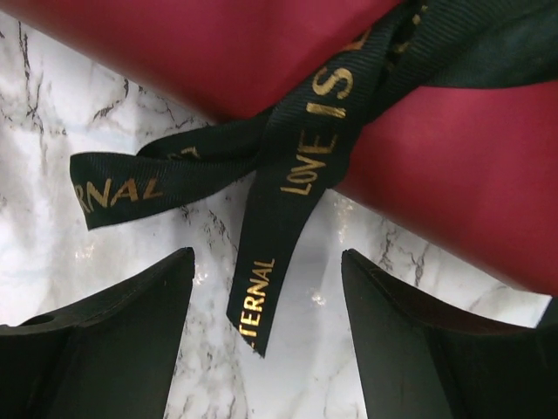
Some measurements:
Prompt: From where this photo was taken, how far away is the black ribbon near [323, 114] in centimetres?
Response: 8.5

Prompt: The spot at pixel [345, 396] or the cone near [453, 167]: which one is farther away from the camera?
Response: spot at pixel [345, 396]

Prompt: What's the z-distance of the spot at pixel [378, 137] from the camera in centimetres?
Response: 9.6

Prompt: What is the direct line distance between the cone near [453, 167] and the black ribbon near [323, 114] in centimetres?
Response: 4.5

Prompt: hey which is further back, the spot at pixel [369, 71] or the spot at pixel [517, 208]
Response: spot at pixel [517, 208]

Prompt: I need to know which is nearer the camera, the spot at pixel [204, 92] or the spot at pixel [226, 402].
Response: spot at pixel [204, 92]

Prompt: Can you measure the spot at pixel [517, 208] to the spot at pixel [468, 53] in centimetres?
Response: 5.1

Prompt: Find the distance between the spot at pixel [204, 92] and the spot at pixel [345, 396]. Answer in centimetres.
Response: 18.2

